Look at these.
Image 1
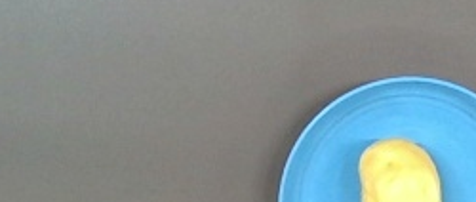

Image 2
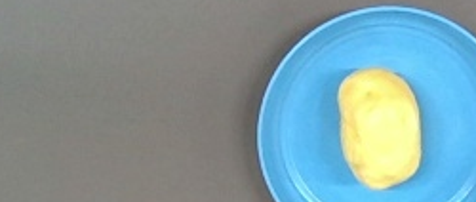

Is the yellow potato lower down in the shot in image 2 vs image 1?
no
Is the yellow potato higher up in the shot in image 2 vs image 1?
yes
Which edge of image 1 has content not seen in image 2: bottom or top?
top
